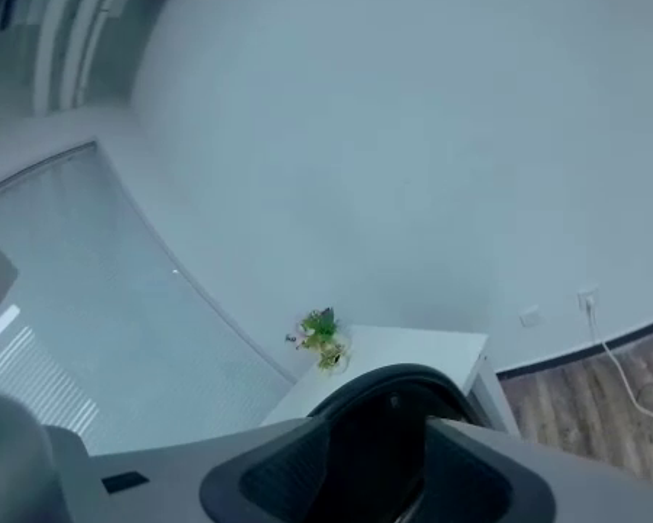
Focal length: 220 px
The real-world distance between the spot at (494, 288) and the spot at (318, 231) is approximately 0.737 metres.
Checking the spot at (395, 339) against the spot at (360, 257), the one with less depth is the spot at (395, 339).
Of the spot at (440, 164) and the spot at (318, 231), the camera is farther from the spot at (318, 231).
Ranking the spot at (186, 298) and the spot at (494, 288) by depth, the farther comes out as the spot at (186, 298).
